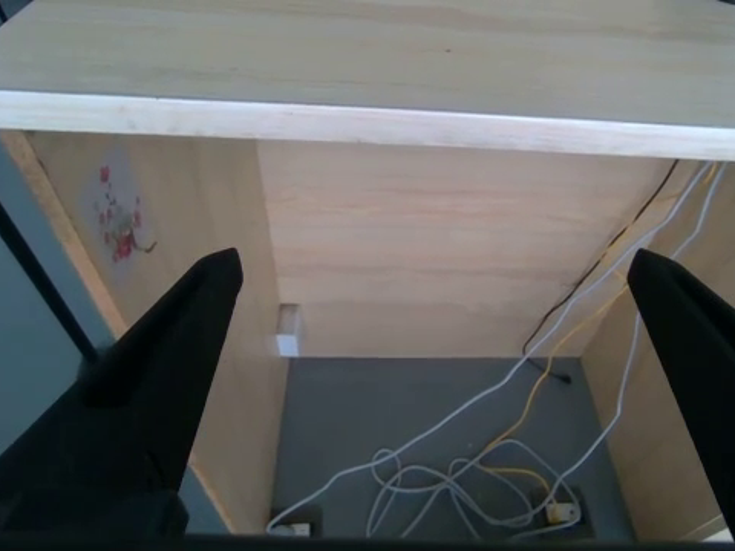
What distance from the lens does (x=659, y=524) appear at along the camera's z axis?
96.2cm

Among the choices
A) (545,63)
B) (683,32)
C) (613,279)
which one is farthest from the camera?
(613,279)

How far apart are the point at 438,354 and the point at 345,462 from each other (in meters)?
0.346

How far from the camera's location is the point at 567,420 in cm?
118.4

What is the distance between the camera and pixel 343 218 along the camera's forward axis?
93.7 centimetres

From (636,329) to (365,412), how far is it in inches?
24.53

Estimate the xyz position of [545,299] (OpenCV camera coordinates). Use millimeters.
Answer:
(399, 54, 1119)

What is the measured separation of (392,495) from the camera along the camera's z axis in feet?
3.545

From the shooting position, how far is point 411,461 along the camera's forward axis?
1122 millimetres

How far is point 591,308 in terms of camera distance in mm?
1136

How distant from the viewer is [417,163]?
85.4cm

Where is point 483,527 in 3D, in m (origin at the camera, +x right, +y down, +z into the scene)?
(0.242, 0.523, 1.042)

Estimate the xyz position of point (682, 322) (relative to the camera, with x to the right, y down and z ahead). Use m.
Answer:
(0.065, 0.010, 0.102)

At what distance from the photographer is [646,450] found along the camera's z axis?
3.295 ft

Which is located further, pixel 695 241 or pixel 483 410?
pixel 483 410

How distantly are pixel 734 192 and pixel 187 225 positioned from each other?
81.5cm

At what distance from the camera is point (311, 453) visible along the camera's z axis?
112.9cm

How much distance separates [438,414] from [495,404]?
5.49 inches

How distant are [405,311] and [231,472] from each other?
1.777 ft

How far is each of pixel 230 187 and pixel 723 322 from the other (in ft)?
2.099

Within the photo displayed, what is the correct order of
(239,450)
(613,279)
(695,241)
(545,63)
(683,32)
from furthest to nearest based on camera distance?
(613,279) > (695,241) > (239,450) > (683,32) > (545,63)

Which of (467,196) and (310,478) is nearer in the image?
(467,196)

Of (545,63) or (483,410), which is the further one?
(483,410)
